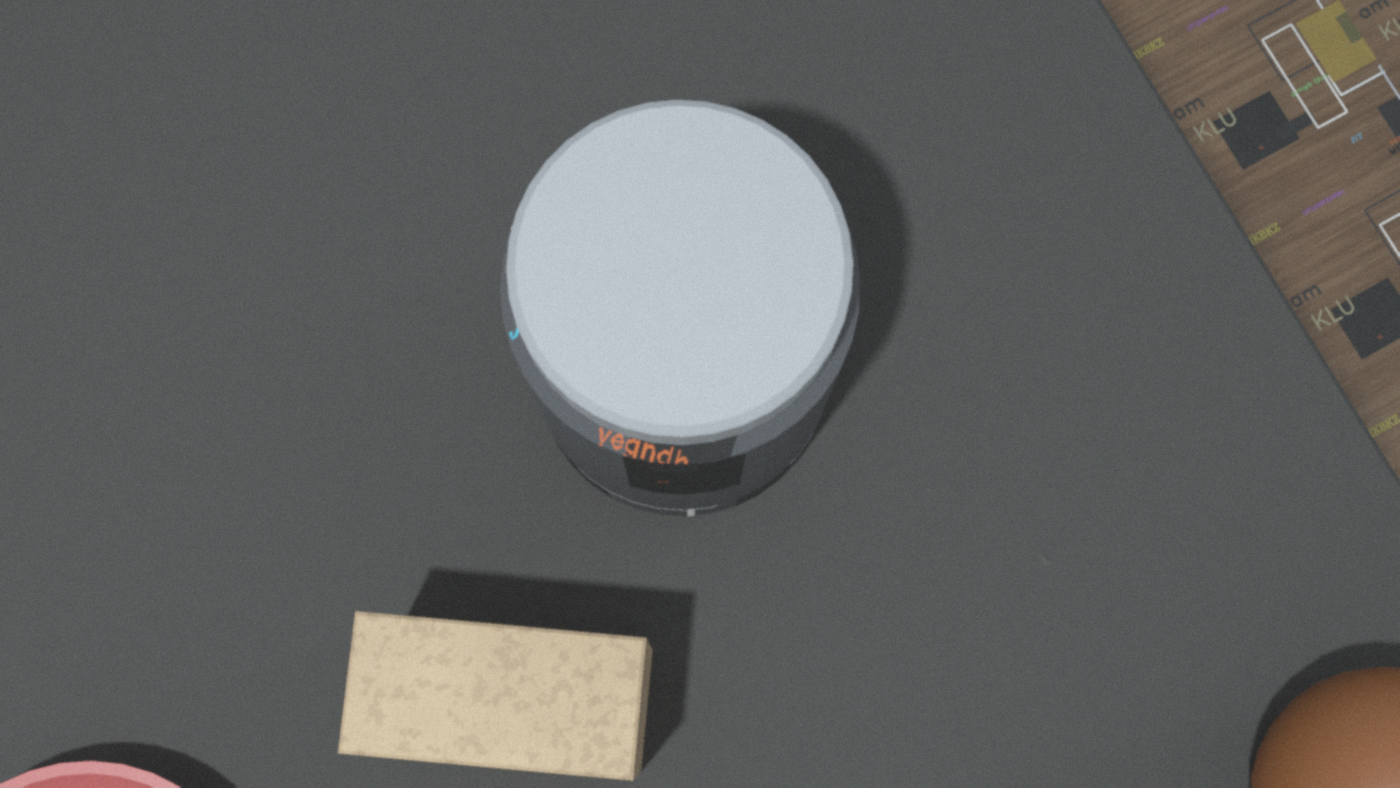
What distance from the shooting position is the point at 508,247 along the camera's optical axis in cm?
38.4

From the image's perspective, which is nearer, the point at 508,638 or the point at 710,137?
the point at 710,137

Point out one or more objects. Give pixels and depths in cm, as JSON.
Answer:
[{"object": "jar", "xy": [680, 303], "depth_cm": 38.0}]

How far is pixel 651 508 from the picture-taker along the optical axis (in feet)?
1.590

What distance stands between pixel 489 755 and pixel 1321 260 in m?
1.009

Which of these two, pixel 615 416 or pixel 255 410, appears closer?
pixel 615 416

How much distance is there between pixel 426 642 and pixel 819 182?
0.458 feet

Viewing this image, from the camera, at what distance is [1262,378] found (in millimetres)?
508

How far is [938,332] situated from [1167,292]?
6.5 centimetres

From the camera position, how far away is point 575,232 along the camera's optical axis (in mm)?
383

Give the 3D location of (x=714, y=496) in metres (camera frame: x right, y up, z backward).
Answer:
(0.004, -0.025, -0.458)

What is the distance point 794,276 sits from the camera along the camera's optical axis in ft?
1.251

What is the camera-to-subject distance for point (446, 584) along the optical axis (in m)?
0.497

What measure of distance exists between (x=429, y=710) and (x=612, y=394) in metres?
0.096

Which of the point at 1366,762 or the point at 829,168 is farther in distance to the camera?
the point at 829,168

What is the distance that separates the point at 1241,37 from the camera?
4.325 ft

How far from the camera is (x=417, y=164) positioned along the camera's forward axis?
51.8 centimetres

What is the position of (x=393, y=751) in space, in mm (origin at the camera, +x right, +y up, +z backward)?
(-70, -81, -421)
